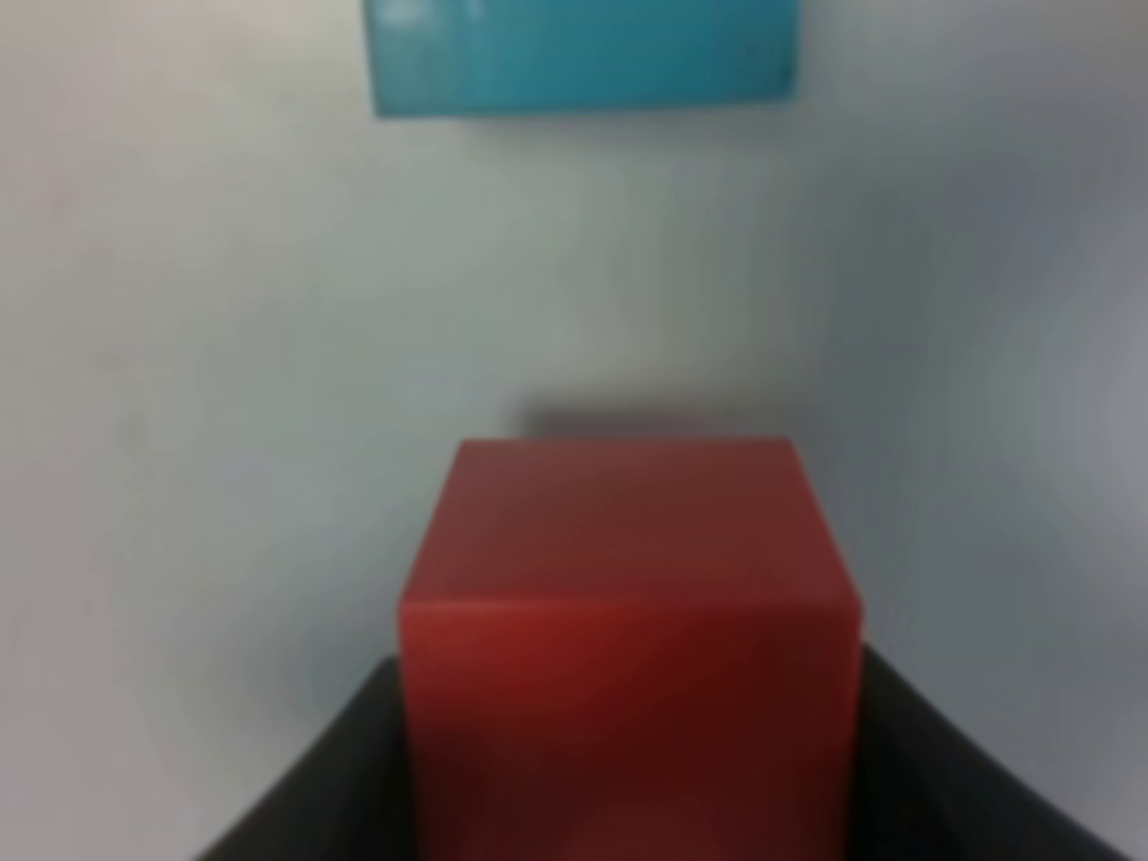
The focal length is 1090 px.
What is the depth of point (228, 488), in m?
0.162
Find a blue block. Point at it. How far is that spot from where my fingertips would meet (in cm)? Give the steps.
Where the fingertips would meet: at (600, 704), depth ≈ 12.0 cm
Blue block: at (585, 52), depth ≈ 10.7 cm
Forward = object depth − fingertip depth = 10.7 − 12.0 = -1.3 cm
Right of the fingertips ≈ -0.2 cm
Down from the fingertips ≈ -6.7 cm
Total distance = √(forward² + right² + down²) = √((-1.3)² + (-0.2)² + (-6.7)²) = 6.8 cm
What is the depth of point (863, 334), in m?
0.161
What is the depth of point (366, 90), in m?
0.144
